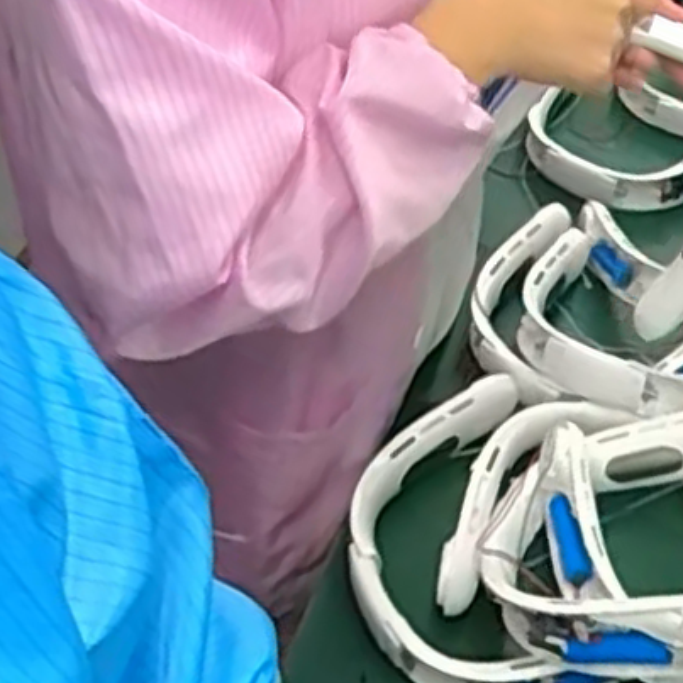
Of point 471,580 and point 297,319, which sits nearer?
point 297,319

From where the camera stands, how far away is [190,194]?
0.49 metres

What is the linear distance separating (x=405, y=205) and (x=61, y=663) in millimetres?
343

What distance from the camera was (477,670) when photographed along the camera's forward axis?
71.4cm

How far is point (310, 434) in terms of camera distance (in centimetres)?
73.4

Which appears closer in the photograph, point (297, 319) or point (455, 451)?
point (297, 319)

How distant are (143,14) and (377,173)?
148 millimetres

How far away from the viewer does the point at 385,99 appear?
53.6 cm

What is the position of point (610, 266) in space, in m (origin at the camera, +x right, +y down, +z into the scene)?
(0.250, -0.069, 0.973)

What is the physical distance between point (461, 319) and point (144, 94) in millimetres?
484

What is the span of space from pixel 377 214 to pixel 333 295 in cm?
5.9

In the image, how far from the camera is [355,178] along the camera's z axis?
21.43 inches

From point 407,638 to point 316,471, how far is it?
13.0cm

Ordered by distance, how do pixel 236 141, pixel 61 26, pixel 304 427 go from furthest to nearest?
pixel 304 427, pixel 236 141, pixel 61 26

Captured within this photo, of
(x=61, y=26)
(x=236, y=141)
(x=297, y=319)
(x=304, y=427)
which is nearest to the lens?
(x=61, y=26)

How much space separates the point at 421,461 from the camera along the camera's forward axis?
851 mm

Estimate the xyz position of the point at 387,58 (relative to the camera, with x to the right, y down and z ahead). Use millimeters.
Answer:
(23, -144, 539)

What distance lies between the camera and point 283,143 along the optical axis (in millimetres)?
518

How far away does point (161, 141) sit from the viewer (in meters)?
0.47

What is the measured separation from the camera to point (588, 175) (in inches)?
41.74

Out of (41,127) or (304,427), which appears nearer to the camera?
(41,127)

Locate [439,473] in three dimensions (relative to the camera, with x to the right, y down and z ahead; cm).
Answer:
(7.9, 10.4, 85.4)

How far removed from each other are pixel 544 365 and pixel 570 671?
0.26 m
